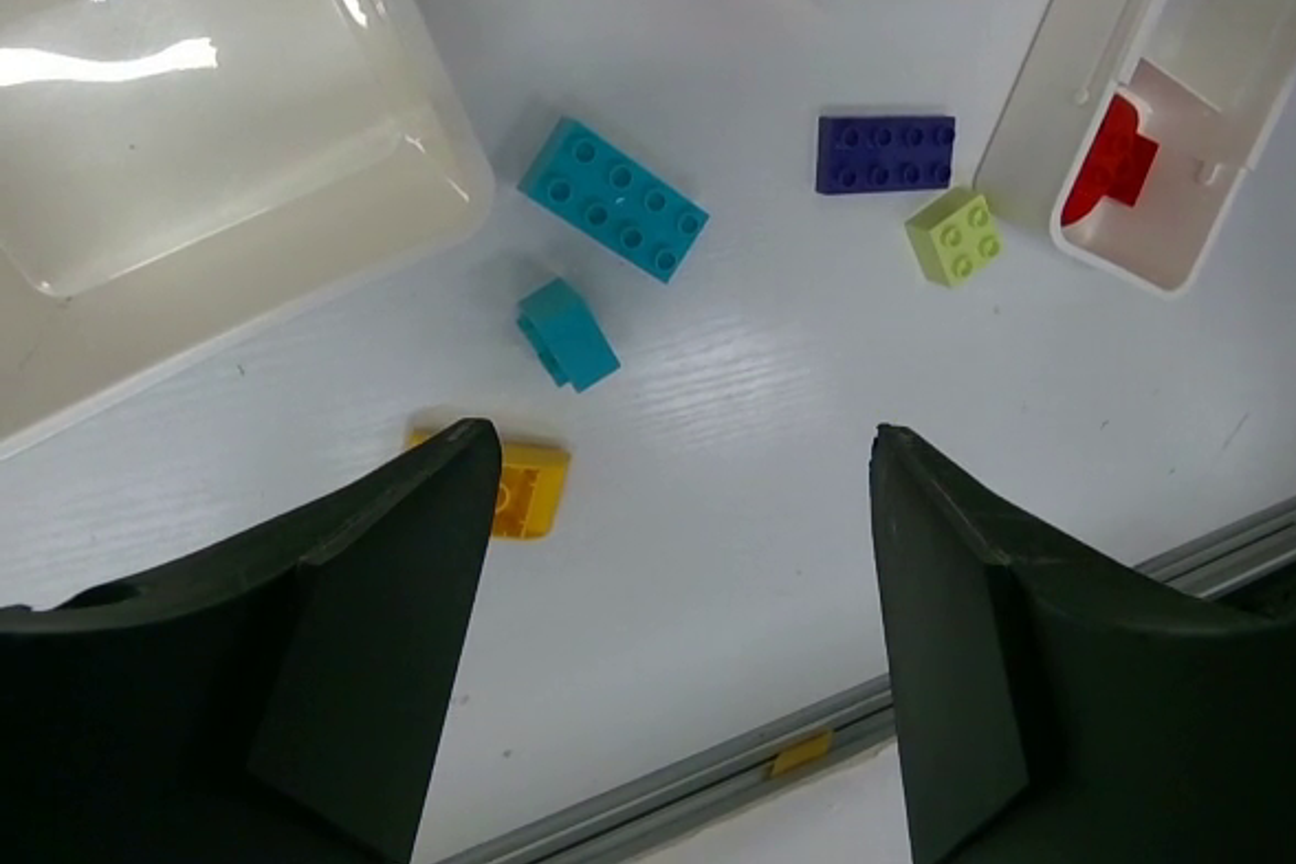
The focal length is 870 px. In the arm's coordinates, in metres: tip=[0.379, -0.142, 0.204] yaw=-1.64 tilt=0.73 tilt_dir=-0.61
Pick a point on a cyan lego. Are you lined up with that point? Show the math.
Cyan lego: pixel (584, 179)
Where the gripper would land if it went straight down: (474, 261)
Gap right in the image ≈ 0.036 m
Gap up in the image ≈ 0.031 m
Image right, in the arm's axes = (cos(yaw), sin(yaw)) = (cos(-1.64), sin(-1.64)) = (-0.069, -0.998)
Image up, in the arm's axes = (-sin(yaw), cos(yaw)) = (0.998, -0.069)
Move = gap right × image right + gap up × image up = 0.036 × (-0.069, -0.998) + 0.031 × (0.998, -0.069) = (0.028, -0.038) m
Goal = tip + move = (0.379, -0.142) + (0.028, -0.038) = (0.407, -0.180) m
Distance to move = √(0.028² + (-0.038)²) = 0.047 m
Lined up (within 0.02 m)? 0.047 ≥ 0.02, so no
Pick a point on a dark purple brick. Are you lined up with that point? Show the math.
Dark purple brick: pixel (876, 152)
Where the gripper would land if it went straight down: (474, 261)
Gap right in the image ≈ 0.165 m
Gap up in the image ≈ 0.036 m
Image right, in the arm's axes = (cos(yaw), sin(yaw)) = (cos(-1.64), sin(-1.64)) = (-0.069, -0.998)
Image up, in the arm's axes = (-sin(yaw), cos(yaw)) = (0.998, -0.069)
Move = gap right × image right + gap up × image up = 0.165 × (-0.069, -0.998) + 0.036 × (0.998, -0.069) = (0.025, -0.167) m
Goal = tip + move = (0.379, -0.142) + (0.025, -0.167) = (0.404, -0.309) m
Distance to move = √(0.025² + (-0.167)²) = 0.169 m
Lined up (within 0.02 m)? 0.169 ≥ 0.02, so no
